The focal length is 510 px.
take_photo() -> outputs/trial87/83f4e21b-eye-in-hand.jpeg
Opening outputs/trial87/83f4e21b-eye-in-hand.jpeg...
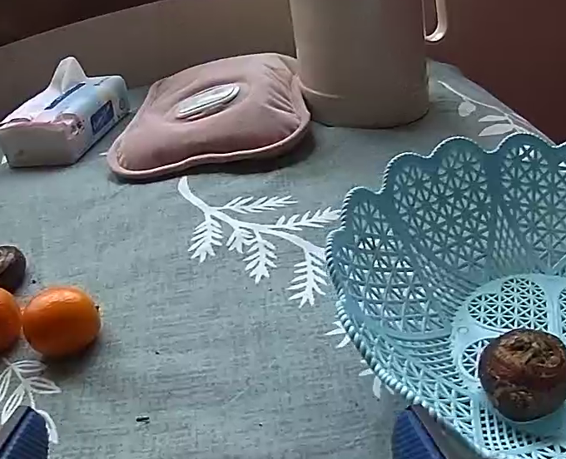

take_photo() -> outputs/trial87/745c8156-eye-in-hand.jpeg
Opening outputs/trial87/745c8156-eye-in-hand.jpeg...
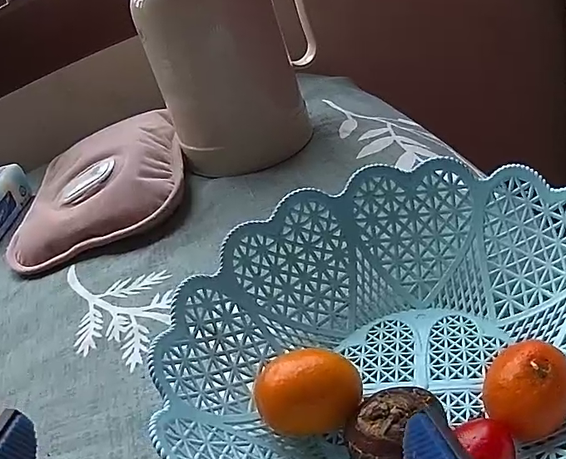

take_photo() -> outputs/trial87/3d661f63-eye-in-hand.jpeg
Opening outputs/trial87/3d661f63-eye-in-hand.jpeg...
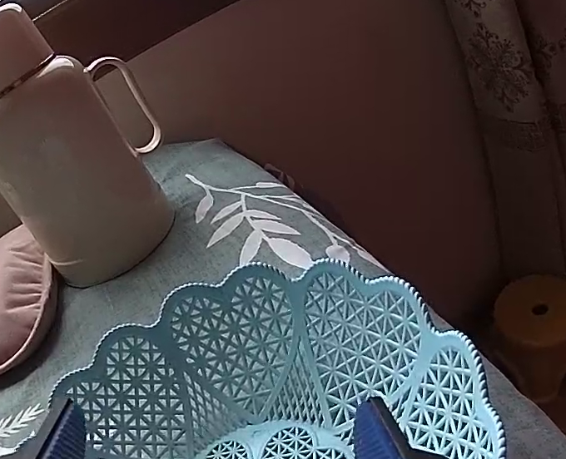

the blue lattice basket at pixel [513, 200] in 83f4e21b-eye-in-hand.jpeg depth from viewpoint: 273 millimeters
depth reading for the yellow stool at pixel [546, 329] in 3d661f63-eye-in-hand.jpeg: 860 millimeters
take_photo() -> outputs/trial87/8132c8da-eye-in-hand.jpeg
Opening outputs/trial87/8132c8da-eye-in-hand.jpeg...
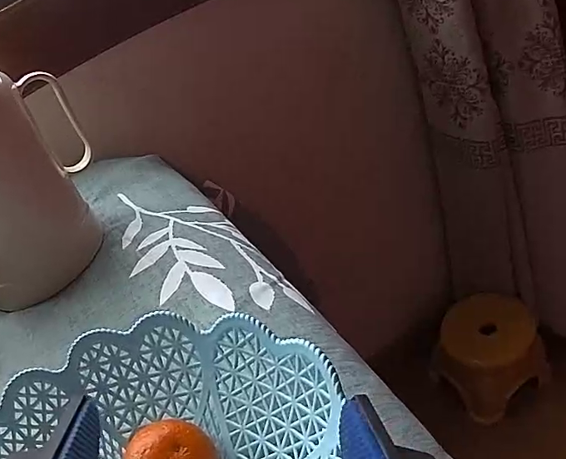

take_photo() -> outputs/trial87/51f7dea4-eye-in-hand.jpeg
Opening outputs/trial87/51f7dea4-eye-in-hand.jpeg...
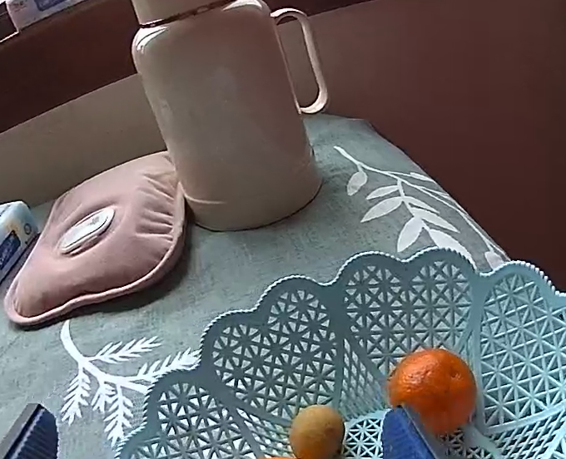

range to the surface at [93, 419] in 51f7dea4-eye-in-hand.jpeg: 280 millimeters
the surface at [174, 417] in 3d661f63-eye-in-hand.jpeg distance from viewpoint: 251 millimeters
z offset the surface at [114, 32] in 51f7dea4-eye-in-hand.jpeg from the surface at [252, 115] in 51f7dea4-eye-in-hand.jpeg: 191 millimeters
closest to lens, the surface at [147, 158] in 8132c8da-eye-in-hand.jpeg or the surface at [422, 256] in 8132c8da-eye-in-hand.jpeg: the surface at [147, 158] in 8132c8da-eye-in-hand.jpeg
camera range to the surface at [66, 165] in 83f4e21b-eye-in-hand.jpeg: 458 millimeters
